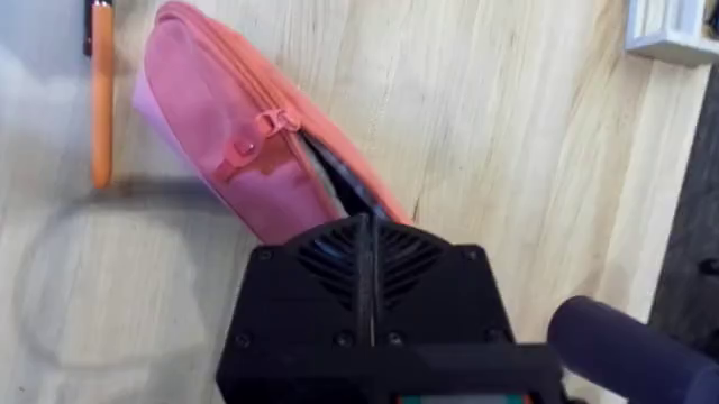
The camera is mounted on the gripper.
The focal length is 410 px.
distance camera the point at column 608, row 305 Around 40.2 cm
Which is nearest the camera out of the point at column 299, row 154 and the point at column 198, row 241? The point at column 299, row 154
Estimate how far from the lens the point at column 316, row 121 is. Around 22.5 cm
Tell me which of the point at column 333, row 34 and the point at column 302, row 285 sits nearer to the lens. The point at column 302, row 285
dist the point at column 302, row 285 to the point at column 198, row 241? Around 16.9 cm
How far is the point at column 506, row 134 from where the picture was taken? Around 36.6 cm
